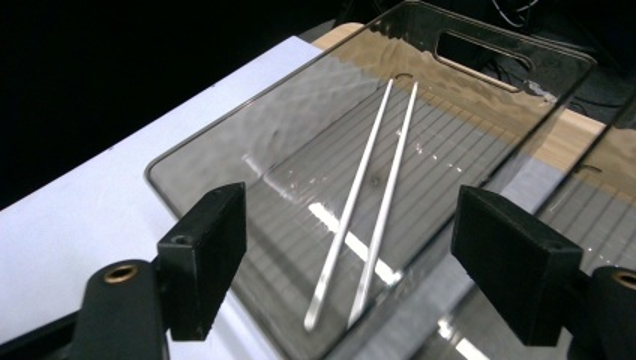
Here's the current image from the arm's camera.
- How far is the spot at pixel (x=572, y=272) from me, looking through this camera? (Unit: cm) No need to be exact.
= 7
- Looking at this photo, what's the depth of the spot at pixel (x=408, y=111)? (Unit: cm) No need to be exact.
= 30
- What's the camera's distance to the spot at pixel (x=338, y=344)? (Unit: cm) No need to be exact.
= 13
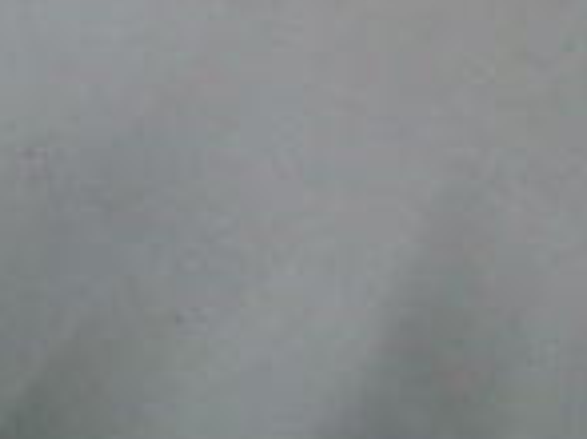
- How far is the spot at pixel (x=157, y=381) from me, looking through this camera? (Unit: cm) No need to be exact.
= 13
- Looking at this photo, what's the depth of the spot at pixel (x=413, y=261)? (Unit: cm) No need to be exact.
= 15
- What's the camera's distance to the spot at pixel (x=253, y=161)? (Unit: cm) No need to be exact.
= 16
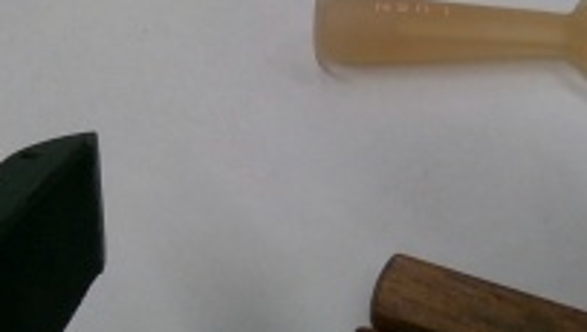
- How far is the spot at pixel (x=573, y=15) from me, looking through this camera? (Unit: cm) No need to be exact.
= 16
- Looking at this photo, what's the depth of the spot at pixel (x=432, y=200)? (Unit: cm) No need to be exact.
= 15
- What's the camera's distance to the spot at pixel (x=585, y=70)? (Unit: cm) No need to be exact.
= 16
